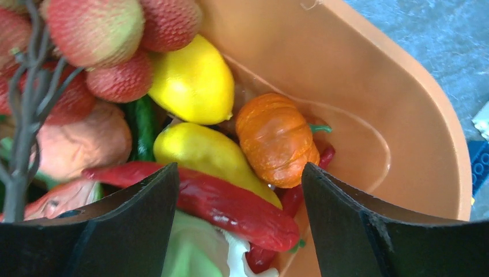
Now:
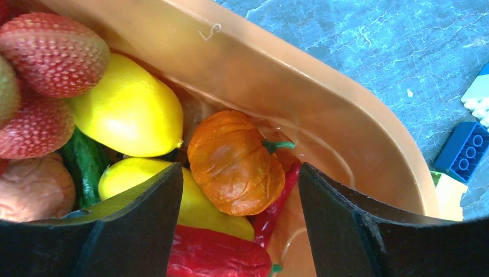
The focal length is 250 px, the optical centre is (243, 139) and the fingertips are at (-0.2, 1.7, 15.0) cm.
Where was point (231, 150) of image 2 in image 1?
[283, 122]
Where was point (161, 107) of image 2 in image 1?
[223, 79]
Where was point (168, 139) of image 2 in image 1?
[221, 110]
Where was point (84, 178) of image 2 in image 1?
[140, 136]
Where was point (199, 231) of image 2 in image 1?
[243, 191]
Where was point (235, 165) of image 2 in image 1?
[284, 135]
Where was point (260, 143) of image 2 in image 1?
[305, 122]
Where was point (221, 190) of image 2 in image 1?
[270, 155]
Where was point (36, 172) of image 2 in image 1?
[108, 120]
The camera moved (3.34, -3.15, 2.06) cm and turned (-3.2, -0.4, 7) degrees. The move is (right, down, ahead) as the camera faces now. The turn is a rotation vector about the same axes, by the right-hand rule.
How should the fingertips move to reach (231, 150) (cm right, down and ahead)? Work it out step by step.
Match in image 1: (283, 122)
Lens distortion: small
With the camera's turn undone = (283, 122) rotated by (3.2, 0.4, -7) degrees = (282, 103)
Parallax in x = 282 - 231 = 51 px
Pixels from centre = 282 - 243 = 39 px
Depth = (focal length × move right - pixels from centre × move ahead) / parallax = (250 × 3.34 - 39 × 2.06) / 51 = (835 - 80.34) / 51 = 754.66 / 51 = 14.8 cm
Right of the camera = (x - centre x) × depth / focal length = (231 - 243) × 14.8 / 250 = -0.7 cm
Down from the camera = (y - centre y) × depth / focal length = (150 - 139) × 14.8 / 250 = 0.7 cm
From the fingertips = (right, down, depth) - fingertips = (-0.7, 0.7, 14.8) - (-0.2, 1.7, 15.0) = (-0.5, -1.0, -0.2) cm
If I closed now, would that point be between the fingertips? maybe
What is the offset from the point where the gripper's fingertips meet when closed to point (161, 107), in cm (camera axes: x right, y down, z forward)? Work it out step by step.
Match in image 1: (223, 79)
Lens distortion: small
With the camera's turn undone = (223, 79) rotated by (3.2, 0.4, -7) degrees = (216, 67)
Parallax in x = 216 - 161 = 55 px
Pixels from centre = 216 - 243 = -27 px
Depth = (focal length × move right - pixels from centre × move ahead) / parallax = (250 × 3.34 - (-27) × 2.06) / 55 = (835 - (-55.62)) / 55 = 890.62 / 55 = 16.2 cm
Right of the camera = (x - centre x) × depth / focal length = (161 - 243) × 16.2 / 250 = -5.3 cm
Down from the camera = (y - centre y) × depth / focal length = (107 - 139) × 16.2 / 250 = -2.1 cm
From the fingertips = (right, down, depth) - fingertips = (-5.3, -2.1, 16.2) - (-0.2, 1.7, 15.0) = (-5.1, -3.8, 1.2) cm
If I closed now, would that point be between the fingertips? no
